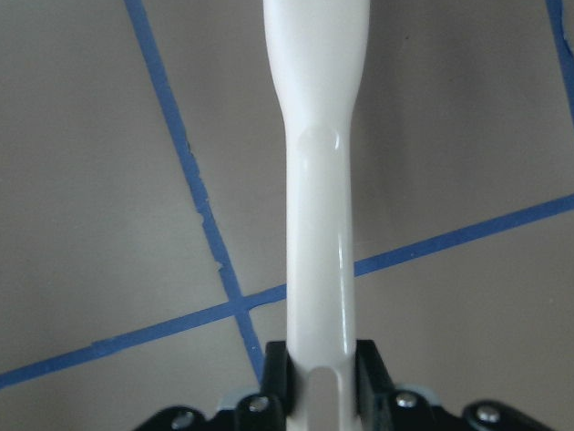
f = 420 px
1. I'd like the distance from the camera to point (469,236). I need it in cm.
approx. 27.1 centimeters
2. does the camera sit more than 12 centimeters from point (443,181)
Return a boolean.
true
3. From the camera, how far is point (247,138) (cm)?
approx. 26.2 centimeters
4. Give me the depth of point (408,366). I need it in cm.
approx. 28.3 centimeters
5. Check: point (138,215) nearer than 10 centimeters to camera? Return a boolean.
false
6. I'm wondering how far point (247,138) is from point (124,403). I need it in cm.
approx. 19.6 centimeters
